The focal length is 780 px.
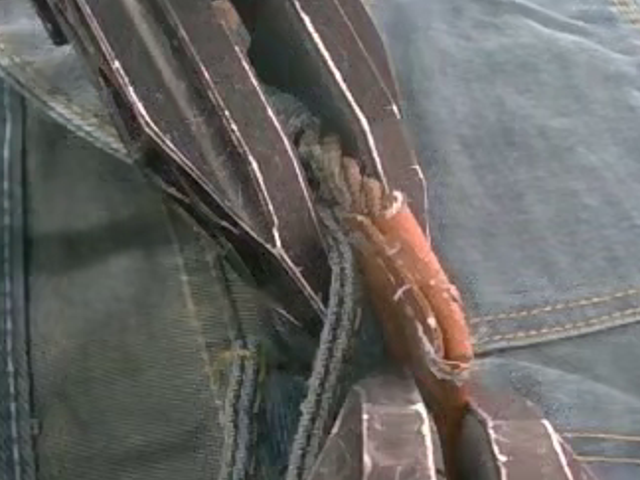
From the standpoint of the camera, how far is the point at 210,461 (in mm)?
163

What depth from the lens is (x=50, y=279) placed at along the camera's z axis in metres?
0.179

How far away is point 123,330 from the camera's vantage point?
175mm

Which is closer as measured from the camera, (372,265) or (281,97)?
(372,265)

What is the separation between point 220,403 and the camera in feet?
0.559

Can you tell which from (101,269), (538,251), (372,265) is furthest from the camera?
(538,251)

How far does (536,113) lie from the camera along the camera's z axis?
0.257 meters

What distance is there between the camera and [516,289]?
21.7 centimetres

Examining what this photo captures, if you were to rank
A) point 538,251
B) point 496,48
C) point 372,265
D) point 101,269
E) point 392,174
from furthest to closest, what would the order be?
point 496,48
point 538,251
point 101,269
point 392,174
point 372,265

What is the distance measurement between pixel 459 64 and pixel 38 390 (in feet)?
0.548

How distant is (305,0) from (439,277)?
0.213 ft

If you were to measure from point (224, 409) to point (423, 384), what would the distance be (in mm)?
89

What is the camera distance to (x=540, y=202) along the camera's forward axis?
0.778 feet

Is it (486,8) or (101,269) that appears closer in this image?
(101,269)

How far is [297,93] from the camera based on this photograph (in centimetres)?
14.8

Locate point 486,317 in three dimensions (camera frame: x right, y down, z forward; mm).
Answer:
(46, 21, 209)

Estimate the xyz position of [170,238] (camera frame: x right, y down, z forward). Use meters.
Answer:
(-0.035, 0.000, 0.189)

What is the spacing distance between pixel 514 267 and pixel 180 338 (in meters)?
0.099

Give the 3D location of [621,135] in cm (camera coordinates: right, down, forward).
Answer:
(10.3, -3.6, 26.1)

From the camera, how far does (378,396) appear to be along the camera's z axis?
0.082m

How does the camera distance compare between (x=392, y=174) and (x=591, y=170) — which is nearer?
(x=392, y=174)

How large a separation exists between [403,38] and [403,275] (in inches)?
6.92
